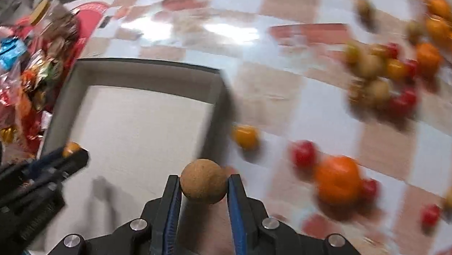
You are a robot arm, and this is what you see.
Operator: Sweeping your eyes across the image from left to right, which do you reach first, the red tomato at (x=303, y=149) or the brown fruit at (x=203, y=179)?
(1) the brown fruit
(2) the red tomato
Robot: 1
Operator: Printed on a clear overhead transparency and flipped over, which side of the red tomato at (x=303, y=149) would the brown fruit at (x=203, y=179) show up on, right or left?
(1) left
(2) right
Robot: 2
